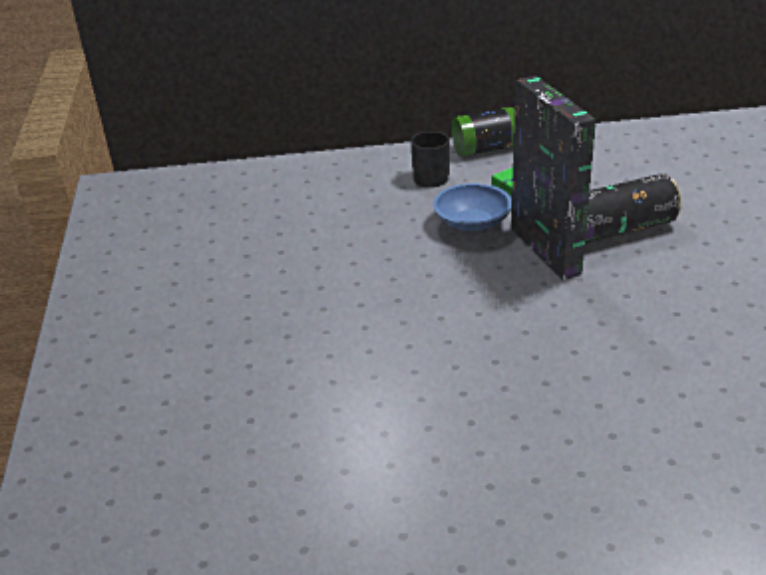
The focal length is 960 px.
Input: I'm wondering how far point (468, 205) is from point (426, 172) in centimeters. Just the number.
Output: 7.4
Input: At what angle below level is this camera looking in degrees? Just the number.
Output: 35
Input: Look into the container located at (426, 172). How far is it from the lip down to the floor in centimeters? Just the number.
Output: 4.8
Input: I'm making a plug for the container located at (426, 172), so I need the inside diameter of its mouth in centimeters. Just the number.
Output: 4.0
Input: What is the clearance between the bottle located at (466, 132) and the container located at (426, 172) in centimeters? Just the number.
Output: 3.3
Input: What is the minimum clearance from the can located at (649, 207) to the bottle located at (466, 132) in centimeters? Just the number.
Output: 17.7
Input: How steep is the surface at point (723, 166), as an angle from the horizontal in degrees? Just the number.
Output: 0
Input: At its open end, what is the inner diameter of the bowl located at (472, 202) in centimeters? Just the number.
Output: 7.8
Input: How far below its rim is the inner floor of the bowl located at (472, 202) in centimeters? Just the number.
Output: 2.0
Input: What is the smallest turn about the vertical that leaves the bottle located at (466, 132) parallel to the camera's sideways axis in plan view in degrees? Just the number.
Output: 17
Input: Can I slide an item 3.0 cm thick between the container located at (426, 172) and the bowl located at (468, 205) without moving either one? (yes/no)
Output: yes
